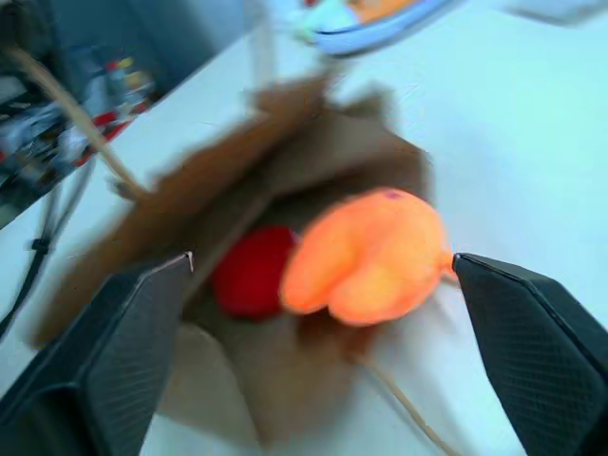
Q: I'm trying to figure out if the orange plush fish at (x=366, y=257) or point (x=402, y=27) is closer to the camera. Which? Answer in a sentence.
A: Measured from the camera, the closer of the orange plush fish at (x=366, y=257) and point (x=402, y=27) is the orange plush fish at (x=366, y=257).
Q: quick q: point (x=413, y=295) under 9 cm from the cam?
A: No
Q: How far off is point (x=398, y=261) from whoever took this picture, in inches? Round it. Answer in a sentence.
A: Point (x=398, y=261) sits 7 in from the camera.
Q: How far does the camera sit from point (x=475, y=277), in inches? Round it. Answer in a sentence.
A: From the lens, point (x=475, y=277) is about 4 in away.
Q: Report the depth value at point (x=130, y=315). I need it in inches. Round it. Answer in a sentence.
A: Point (x=130, y=315) appears at a camera distance of 3 in.
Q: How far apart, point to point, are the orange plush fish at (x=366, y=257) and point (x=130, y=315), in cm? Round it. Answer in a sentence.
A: The Euclidean distance from the orange plush fish at (x=366, y=257) to point (x=130, y=315) measures 14 cm.
